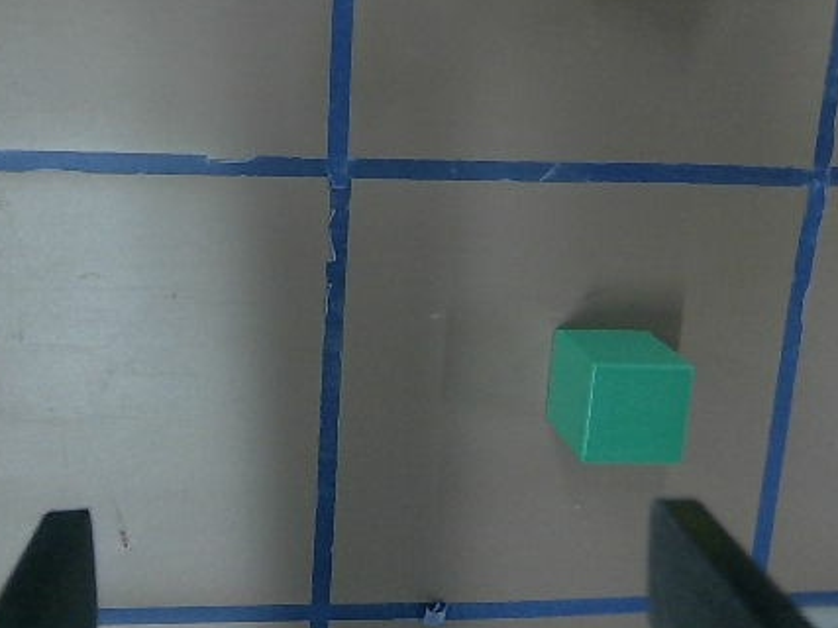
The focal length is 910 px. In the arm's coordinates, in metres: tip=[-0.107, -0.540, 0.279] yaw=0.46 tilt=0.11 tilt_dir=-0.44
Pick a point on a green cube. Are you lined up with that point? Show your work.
Green cube: at (617, 405)
Going straight down, the gripper lands at: (278, 204)
Gap right in the image ≈ 0.153 m
Gap up in the image ≈ -0.088 m
Image right, in the arm's axes = (cos(yaw), sin(yaw)) = (cos(0.46), sin(0.46)) = (0.896, 0.444)
Image up, in the arm's axes = (-sin(yaw), cos(yaw)) = (-0.444, 0.896)
Move = gap right × image right + gap up × image up = 0.153 × (0.896, 0.444) + (-0.088) × (-0.444, 0.896) = (0.176, -0.011) m
Goal = tip + move = (-0.107, -0.540) + (0.176, -0.011) = (0.069, -0.551) m
Distance to move = √(0.176² + (-0.011)²) = 0.176 m
Lined up (within 0.02 m)? 0.176 ≥ 0.02, so no
